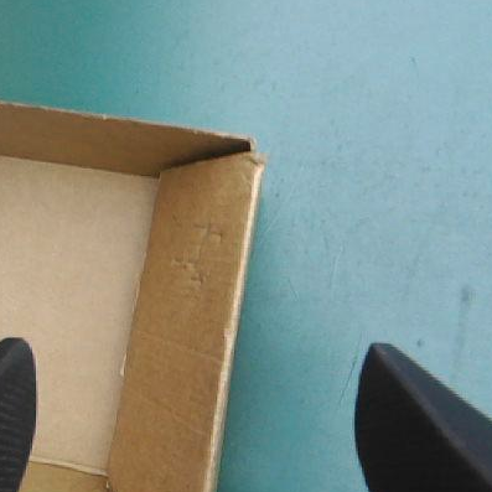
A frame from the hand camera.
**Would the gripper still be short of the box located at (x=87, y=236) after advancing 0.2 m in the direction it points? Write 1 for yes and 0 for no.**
1

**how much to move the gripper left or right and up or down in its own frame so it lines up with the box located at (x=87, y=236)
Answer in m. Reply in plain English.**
The gripper should go 0.063 m left and 0.066 m down.

